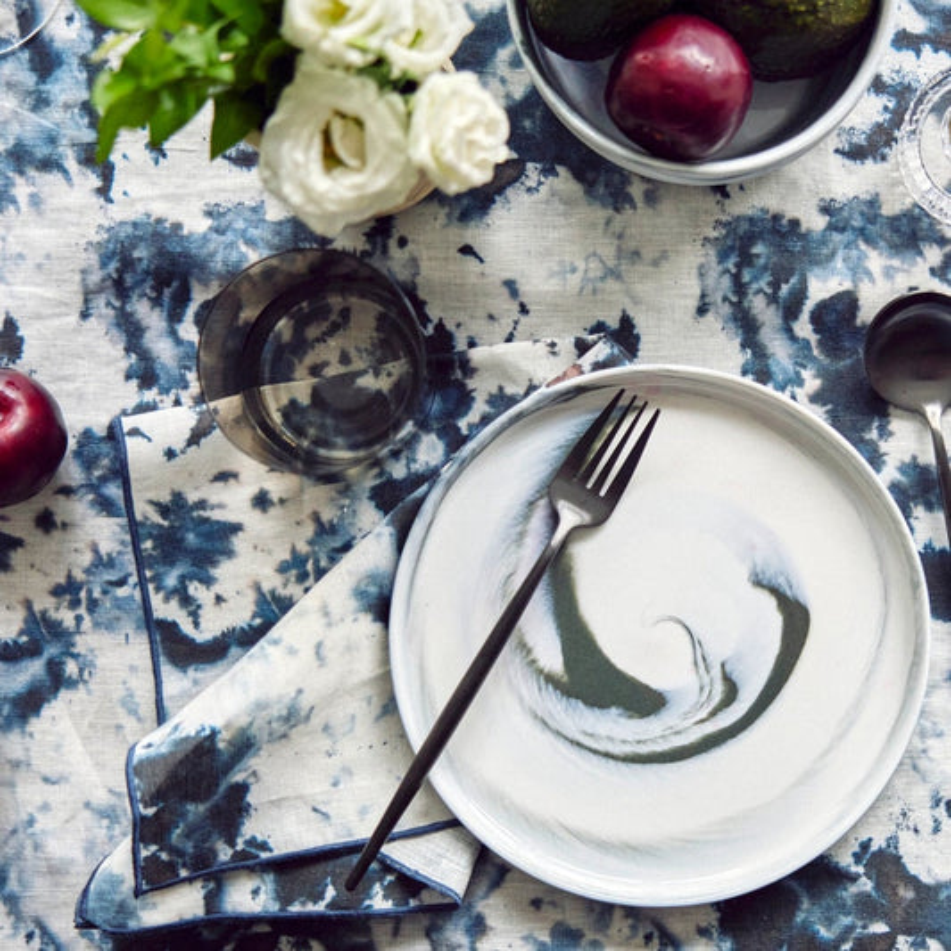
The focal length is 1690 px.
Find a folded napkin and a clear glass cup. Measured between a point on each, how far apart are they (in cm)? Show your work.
Folded napkin: at (286, 669), depth ≈ 64.5 cm
Clear glass cup: at (313, 361), depth ≈ 65.7 cm
Offset in the image plane ≈ 11.9 cm
Depth offset = 65.7 − 64.5 = 1.2 cm
Total distance = √(offset in the image plane² + depth offset²) = √(11.9² + 1.2²) = 12.0 cm
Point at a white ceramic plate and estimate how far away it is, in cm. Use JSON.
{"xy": [669, 646], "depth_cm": 64.9}
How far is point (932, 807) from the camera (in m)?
0.656
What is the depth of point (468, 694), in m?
0.630
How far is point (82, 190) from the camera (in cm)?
66.5
